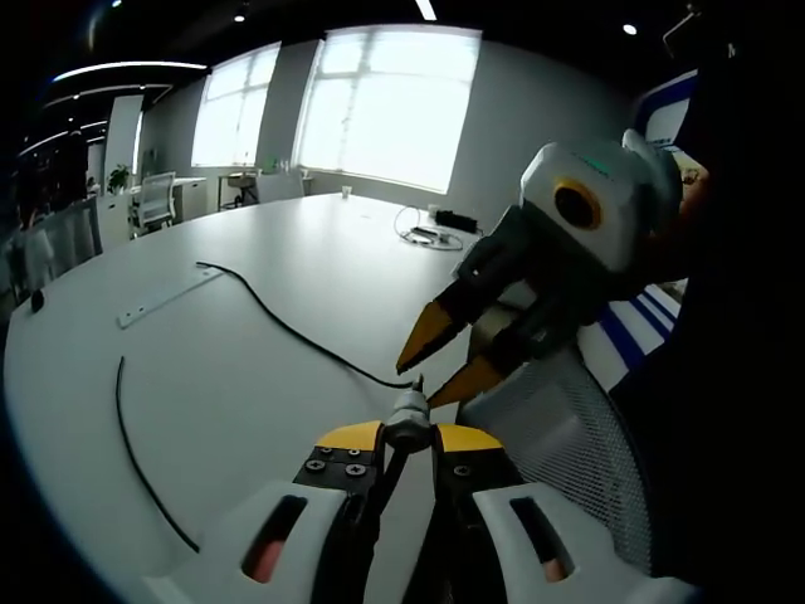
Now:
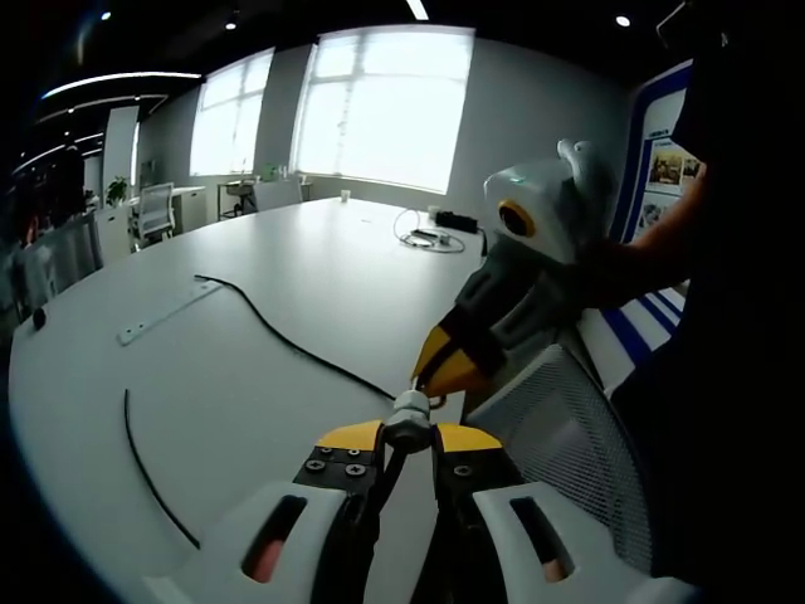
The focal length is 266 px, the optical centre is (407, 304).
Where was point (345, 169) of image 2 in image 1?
[347, 165]
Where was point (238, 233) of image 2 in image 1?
[239, 223]
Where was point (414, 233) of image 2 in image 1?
[414, 230]
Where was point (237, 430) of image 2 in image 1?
[235, 415]
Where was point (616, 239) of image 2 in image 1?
hidden
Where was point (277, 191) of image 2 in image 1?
[278, 185]
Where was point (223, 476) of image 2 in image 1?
[220, 459]
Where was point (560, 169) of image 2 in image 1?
moved
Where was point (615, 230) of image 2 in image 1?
hidden
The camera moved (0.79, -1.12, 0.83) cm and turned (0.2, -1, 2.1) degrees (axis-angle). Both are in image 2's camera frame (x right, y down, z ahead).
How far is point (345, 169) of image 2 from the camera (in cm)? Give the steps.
Match in image 1: (347, 165)
Lens distortion: too large to triangulate
Depth ≈ 242.5 cm
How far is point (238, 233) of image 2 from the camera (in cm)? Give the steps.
Match in image 1: (239, 223)
Lens distortion: too large to triangulate
Depth ≈ 88.1 cm
